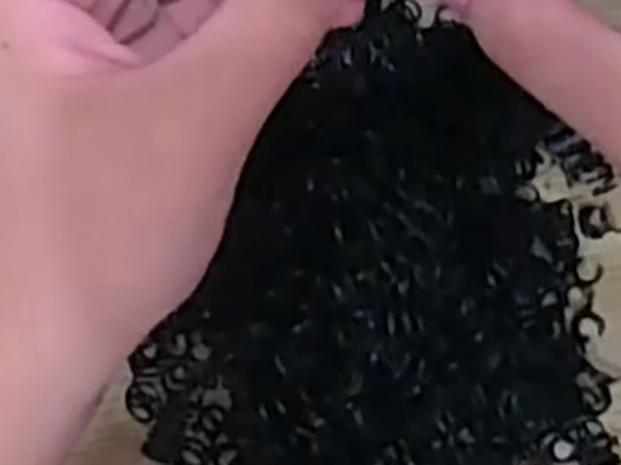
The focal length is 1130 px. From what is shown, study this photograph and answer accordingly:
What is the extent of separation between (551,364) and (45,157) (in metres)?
0.151

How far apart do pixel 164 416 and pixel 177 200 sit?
0.100 meters

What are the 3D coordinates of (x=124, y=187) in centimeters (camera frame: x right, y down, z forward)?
(-3.5, -0.9, 21.2)

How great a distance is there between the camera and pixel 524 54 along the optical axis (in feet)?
0.784

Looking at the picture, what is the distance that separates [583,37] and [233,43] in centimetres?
7.6

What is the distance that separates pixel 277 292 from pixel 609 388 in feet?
0.307

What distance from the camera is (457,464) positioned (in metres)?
0.293

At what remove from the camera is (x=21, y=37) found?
0.692 ft

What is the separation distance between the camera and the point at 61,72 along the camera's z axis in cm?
21.2

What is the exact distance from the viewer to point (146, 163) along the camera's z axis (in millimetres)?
212

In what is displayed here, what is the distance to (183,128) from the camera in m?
0.212

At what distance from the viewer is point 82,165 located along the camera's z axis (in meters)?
0.212

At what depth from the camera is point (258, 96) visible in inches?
8.52

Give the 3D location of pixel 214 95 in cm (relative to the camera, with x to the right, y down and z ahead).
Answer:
(-1.8, -2.6, 21.3)

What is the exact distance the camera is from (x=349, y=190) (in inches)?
10.88

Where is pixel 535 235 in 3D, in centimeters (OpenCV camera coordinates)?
(6.0, 0.1, 30.5)
